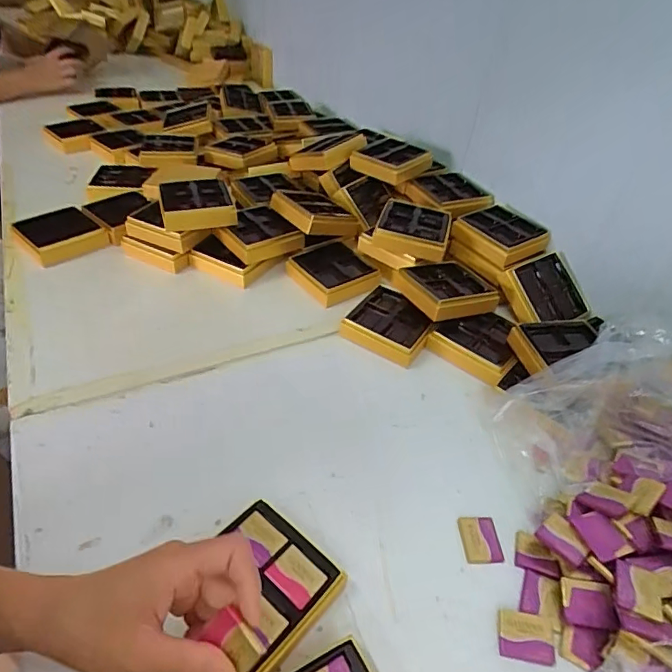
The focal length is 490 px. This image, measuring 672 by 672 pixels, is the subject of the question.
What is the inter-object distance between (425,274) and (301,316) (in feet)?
0.580

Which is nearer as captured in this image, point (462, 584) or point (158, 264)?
point (462, 584)

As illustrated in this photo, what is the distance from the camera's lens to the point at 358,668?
13.14 inches

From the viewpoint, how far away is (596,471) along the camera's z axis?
0.470 m

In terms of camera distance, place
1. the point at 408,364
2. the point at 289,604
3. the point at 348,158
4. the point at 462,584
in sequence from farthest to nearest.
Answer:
the point at 348,158 → the point at 408,364 → the point at 462,584 → the point at 289,604

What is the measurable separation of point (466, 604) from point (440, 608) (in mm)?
21

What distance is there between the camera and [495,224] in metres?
0.711

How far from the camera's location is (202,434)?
0.510m

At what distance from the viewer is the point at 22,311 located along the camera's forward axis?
2.114ft

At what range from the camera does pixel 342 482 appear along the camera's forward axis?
0.470 metres

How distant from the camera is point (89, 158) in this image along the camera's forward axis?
3.405 ft

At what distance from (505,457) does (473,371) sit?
0.124m

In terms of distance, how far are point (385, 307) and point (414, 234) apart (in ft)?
0.406

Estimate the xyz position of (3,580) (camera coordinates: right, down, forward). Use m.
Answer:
(-0.209, 0.154, 0.310)

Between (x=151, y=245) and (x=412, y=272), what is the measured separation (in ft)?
1.254

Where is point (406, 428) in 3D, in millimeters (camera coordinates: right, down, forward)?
(77, 100, 533)

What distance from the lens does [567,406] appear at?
0.486 m

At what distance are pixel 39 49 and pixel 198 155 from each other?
97.4 centimetres

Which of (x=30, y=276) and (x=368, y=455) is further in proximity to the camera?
(x=30, y=276)

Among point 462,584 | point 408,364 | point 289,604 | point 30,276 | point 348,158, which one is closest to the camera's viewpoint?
point 289,604

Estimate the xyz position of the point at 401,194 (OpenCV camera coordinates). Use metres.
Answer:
(0.110, -0.236, 0.821)

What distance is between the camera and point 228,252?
714mm

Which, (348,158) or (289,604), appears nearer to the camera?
(289,604)
